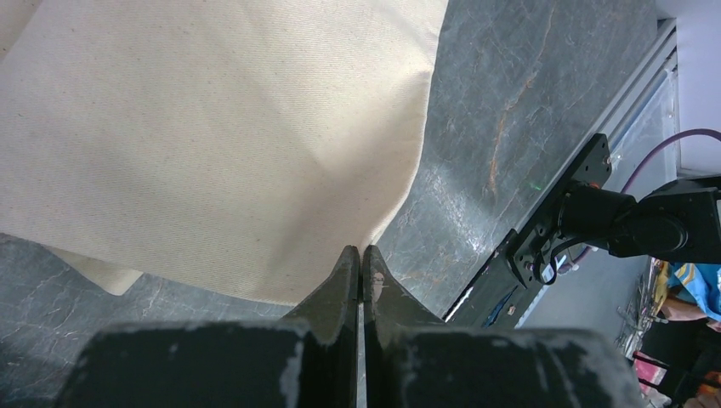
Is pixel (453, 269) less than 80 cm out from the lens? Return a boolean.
True
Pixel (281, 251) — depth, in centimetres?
Roughly 18.4 cm.
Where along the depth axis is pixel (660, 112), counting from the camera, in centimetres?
Roughly 52.4 cm.
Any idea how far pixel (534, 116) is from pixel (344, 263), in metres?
Roughly 0.314 m.
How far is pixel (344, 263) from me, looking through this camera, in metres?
Roughly 0.114 m.
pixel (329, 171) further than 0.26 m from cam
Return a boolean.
False
